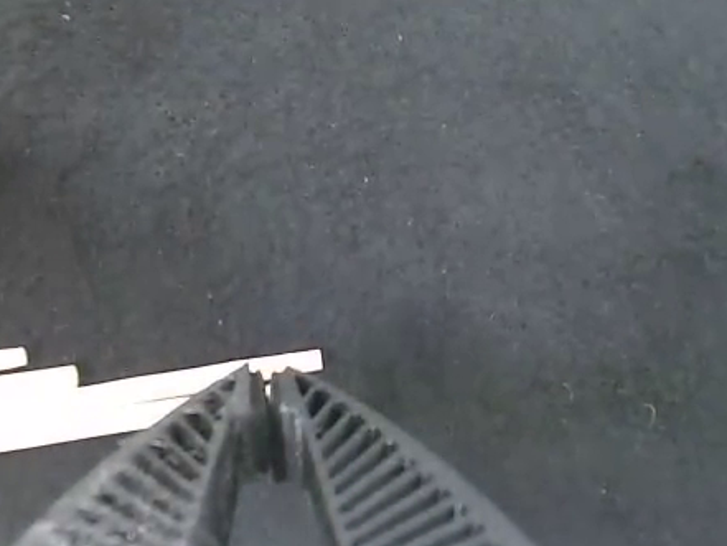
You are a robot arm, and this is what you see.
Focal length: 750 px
**Depth-wise, the point at (28, 428) or the point at (210, 132): which comes first? Reply in plain English.**
The nearer one is the point at (28, 428).

**Depth-wise, the point at (65, 380) or the point at (22, 89): which comes first? Reply in plain English.**
The nearer one is the point at (65, 380).

**How far is the point at (642, 312) from where the picture was taken? Reply in plain English.**
I'd estimate 7.0 inches.

**Please report the distance between the lens and the point at (637, 385). Reply in plain English.**
It's about 6.8 inches away.

**What's the distance to the point at (655, 538) from the camera position? Reply in plain English.**
Somewhere near 6.3 inches.

**What distance separates the point at (637, 385) from the point at (22, 89)? Reply in plain English.**
Roughly 6.7 inches.

**Determine the distance from the point at (28, 428) to the point at (65, 380). Reply in plain English.**
roughly 0.5 inches

